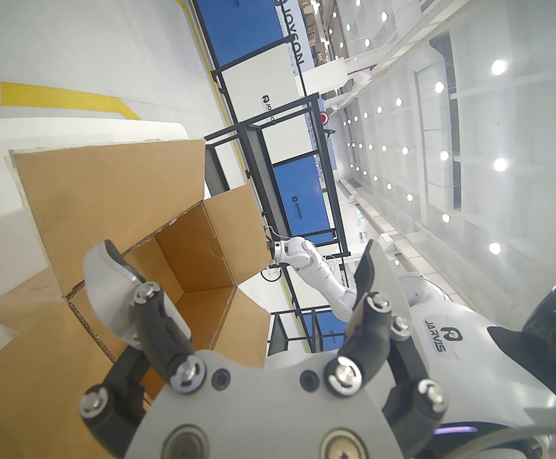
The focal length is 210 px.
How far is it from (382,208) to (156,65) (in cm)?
641.3

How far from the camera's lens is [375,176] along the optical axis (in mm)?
6170

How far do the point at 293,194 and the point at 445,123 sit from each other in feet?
11.202

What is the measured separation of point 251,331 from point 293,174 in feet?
9.151

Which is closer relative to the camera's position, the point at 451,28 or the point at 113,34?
the point at 113,34

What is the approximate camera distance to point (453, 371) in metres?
0.310

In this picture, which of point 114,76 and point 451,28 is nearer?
point 114,76

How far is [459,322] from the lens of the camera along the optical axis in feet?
1.225

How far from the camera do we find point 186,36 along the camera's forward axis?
2.242 m

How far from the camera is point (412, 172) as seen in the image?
487.8 cm

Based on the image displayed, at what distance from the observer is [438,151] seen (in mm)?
4075

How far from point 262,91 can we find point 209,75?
28.41 inches

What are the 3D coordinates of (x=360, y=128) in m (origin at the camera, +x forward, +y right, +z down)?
(5.851, 2.712, -2.995)

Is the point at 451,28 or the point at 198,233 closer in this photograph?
the point at 198,233

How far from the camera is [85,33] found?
103.8 centimetres

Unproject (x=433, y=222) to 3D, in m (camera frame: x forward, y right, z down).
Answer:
(4.761, 3.956, -0.253)

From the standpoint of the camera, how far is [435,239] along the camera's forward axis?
4.678m

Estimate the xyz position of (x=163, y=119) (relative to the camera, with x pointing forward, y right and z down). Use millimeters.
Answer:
(1618, -810, -905)

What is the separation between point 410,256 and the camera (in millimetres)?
5092

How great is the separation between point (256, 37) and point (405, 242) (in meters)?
5.565

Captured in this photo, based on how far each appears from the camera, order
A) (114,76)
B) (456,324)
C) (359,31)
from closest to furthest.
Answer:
(456,324), (114,76), (359,31)

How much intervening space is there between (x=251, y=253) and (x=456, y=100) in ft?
16.512

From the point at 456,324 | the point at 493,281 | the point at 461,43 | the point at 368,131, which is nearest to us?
the point at 456,324
